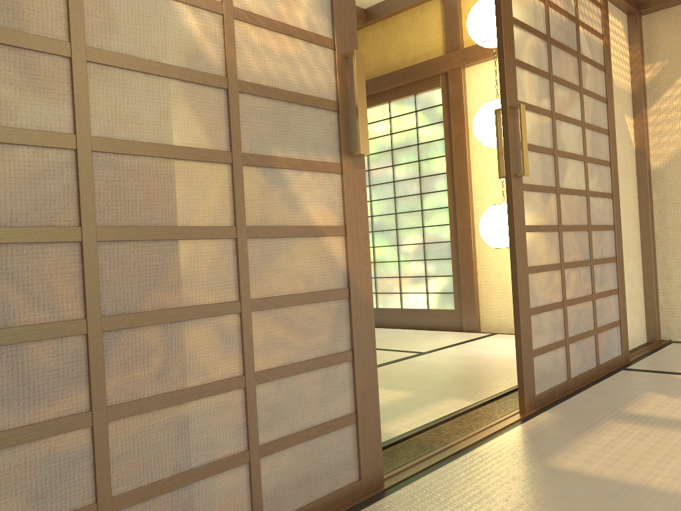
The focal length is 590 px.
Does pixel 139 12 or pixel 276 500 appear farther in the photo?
pixel 276 500

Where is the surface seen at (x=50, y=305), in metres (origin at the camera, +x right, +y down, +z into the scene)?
(-0.55, 0.09, 1.11)

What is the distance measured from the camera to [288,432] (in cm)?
152

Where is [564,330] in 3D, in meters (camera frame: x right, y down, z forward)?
(1.06, 0.35, 2.80)

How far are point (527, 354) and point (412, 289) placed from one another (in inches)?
117

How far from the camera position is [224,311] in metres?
1.39

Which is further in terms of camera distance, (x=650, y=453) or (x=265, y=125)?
(x=650, y=453)

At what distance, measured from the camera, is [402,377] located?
3.29 m

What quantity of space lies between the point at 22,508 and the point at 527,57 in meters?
2.51

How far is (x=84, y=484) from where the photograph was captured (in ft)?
3.74

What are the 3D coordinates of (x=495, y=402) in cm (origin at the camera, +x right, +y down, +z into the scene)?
(71, 67, 269)

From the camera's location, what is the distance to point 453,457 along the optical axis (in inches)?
77.7

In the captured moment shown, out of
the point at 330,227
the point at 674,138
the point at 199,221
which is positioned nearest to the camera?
the point at 199,221

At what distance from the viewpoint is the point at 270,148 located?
1521 mm

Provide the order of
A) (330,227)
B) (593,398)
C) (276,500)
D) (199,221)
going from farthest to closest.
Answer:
1. (593,398)
2. (330,227)
3. (276,500)
4. (199,221)

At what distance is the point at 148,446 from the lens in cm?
124

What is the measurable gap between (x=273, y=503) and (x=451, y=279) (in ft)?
12.7

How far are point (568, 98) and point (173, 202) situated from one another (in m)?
2.34

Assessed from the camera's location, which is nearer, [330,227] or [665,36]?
[330,227]

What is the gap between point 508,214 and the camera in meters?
2.48

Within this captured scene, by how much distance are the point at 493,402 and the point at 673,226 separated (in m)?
2.19

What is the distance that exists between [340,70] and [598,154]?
2.08m

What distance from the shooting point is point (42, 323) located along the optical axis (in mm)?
1097
